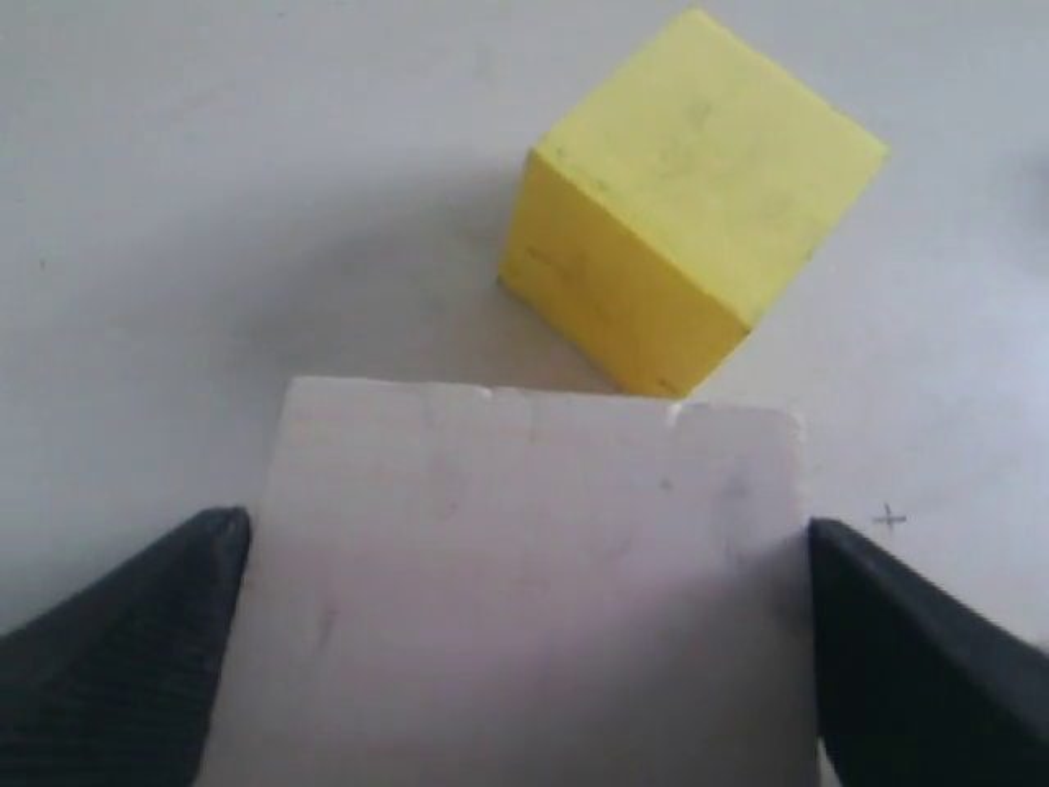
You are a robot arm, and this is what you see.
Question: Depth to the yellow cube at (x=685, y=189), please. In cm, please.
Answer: 16.8 cm from the camera.

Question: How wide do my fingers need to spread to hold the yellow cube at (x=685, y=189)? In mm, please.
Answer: 57 mm or so.

